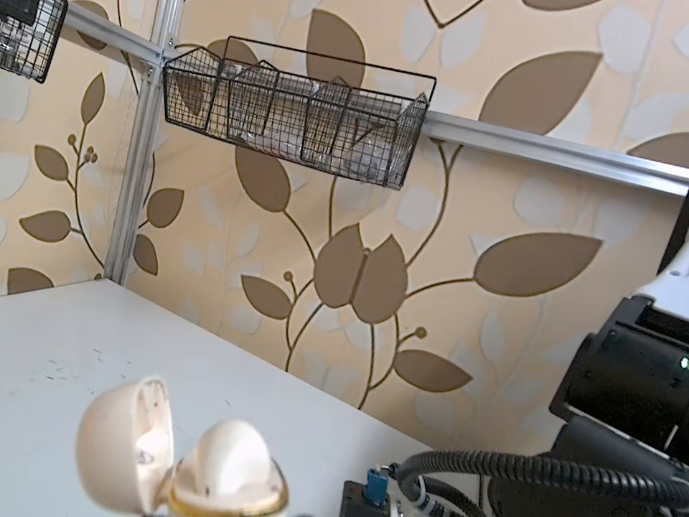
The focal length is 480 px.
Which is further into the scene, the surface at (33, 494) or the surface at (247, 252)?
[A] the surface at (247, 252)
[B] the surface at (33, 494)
A

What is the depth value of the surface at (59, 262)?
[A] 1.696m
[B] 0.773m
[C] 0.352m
B

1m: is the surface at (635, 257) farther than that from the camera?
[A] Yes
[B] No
B

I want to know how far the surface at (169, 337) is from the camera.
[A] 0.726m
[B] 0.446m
A

